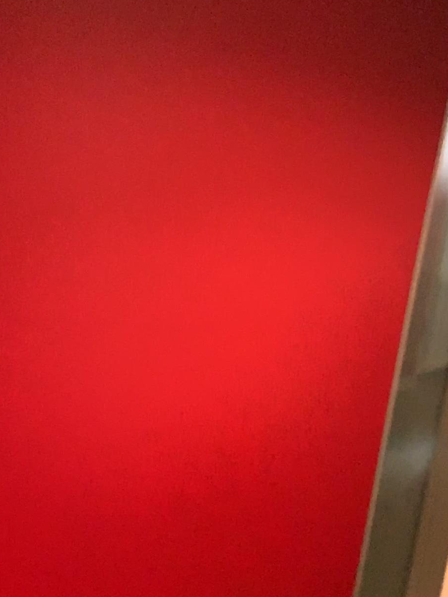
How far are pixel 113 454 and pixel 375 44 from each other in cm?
74

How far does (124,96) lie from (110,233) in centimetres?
16

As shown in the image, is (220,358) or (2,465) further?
(220,358)

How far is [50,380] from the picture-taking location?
92cm

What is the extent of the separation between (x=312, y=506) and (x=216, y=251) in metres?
0.62

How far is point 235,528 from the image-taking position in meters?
1.30

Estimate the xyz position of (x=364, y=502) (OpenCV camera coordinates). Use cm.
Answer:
(28, 41, 161)

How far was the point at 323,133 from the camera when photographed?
1189 millimetres

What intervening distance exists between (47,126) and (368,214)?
0.68 metres

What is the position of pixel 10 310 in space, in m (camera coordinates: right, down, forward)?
(-0.23, 0.01, 0.86)

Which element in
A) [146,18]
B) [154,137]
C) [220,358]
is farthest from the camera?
[220,358]

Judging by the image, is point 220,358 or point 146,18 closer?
point 146,18

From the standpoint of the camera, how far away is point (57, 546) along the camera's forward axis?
1.01 metres

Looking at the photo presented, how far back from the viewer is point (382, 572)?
2146 mm

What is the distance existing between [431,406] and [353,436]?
0.55 m

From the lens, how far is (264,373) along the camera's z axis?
1.24 meters

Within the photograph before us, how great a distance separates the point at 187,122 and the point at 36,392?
0.37 metres

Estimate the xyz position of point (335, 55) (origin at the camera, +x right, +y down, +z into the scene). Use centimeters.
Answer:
(17, -36, 116)

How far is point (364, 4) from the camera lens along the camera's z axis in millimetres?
1179

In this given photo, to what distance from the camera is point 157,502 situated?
1133 mm

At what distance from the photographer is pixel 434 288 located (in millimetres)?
1963

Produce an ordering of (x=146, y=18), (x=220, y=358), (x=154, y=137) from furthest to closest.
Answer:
(x=220, y=358), (x=154, y=137), (x=146, y=18)
